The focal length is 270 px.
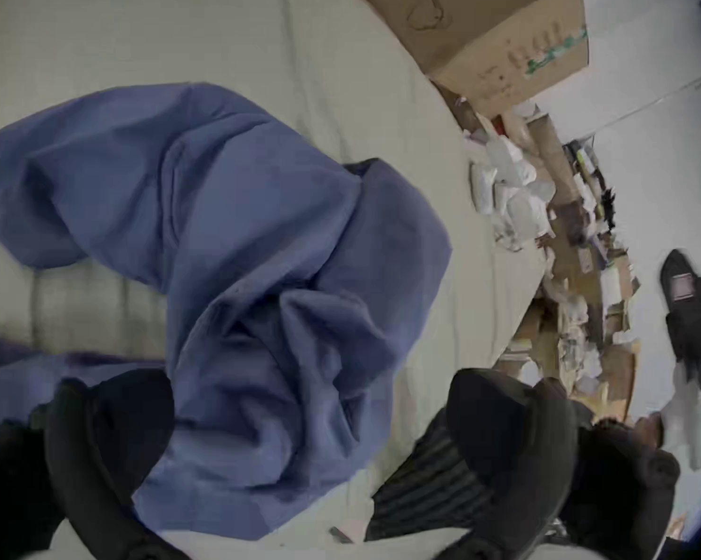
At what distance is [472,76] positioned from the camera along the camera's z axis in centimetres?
52.4

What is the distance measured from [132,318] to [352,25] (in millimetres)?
575

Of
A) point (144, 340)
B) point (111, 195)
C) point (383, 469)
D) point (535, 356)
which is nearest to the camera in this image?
point (111, 195)

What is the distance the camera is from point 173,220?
12.4cm

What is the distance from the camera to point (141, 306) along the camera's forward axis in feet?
0.407

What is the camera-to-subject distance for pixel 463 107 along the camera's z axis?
614 millimetres

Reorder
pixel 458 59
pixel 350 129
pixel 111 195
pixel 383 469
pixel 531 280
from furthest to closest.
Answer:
pixel 531 280 → pixel 458 59 → pixel 350 129 → pixel 383 469 → pixel 111 195

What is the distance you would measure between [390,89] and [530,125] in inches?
55.68

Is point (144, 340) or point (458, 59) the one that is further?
point (458, 59)

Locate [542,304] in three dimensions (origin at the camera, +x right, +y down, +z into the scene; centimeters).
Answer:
(89.8, 13.7, 105.7)

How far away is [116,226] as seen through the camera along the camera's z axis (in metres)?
0.107

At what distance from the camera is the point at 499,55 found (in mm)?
441

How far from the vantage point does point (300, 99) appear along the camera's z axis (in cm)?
22.8

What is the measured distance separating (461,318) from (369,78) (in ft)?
1.207

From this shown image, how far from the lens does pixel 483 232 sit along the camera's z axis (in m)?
0.459

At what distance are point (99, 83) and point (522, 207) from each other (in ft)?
2.653

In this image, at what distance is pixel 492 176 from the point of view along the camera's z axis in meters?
0.486

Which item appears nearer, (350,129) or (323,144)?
(323,144)

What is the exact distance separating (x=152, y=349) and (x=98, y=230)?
7.6cm

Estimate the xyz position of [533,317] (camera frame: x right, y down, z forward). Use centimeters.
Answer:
(82.4, 18.5, 103.3)

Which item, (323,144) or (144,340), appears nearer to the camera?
(144,340)

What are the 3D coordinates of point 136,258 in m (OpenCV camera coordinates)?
(-0.120, -0.009, 0.119)

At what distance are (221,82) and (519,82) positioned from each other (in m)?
0.879
